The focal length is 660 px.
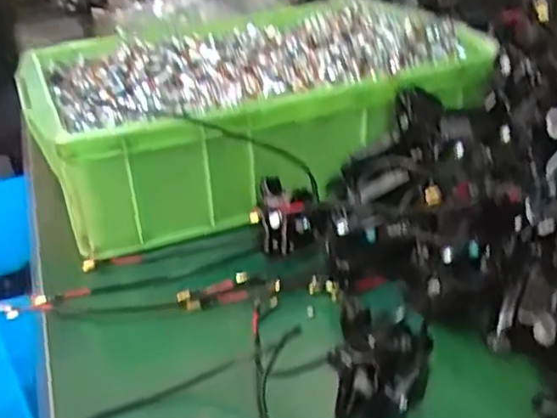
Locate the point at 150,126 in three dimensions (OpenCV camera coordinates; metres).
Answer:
(-0.097, -0.063, 0.501)

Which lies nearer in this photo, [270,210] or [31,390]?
[270,210]

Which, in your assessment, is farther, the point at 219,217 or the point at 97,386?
the point at 219,217

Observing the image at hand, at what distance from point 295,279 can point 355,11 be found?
1.218ft

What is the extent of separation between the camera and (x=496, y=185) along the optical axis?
488 mm

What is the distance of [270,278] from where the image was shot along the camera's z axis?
494 mm

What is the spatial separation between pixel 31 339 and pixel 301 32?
47.7cm

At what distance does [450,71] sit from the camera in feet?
1.98

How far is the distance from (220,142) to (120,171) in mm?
82

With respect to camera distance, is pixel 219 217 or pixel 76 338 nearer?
pixel 76 338

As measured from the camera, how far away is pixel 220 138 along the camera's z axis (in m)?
0.53

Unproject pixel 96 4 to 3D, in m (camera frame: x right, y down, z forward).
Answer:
(-0.401, -0.450, 1.449)

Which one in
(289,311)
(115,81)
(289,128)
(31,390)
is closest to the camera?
(289,311)

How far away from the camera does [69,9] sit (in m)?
1.42

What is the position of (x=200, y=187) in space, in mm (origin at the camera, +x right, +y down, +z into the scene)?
(-65, -18, 551)

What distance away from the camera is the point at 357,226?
1.548 feet

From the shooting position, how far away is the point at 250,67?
638 mm

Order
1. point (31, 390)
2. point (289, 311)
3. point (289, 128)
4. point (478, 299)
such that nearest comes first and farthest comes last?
point (478, 299) → point (289, 311) → point (289, 128) → point (31, 390)

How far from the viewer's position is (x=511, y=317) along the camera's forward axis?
0.42m

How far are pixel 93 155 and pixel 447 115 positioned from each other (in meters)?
0.30

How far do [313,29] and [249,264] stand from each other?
0.897 ft

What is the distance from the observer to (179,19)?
1.15 metres

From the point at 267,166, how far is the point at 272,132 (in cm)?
2.9
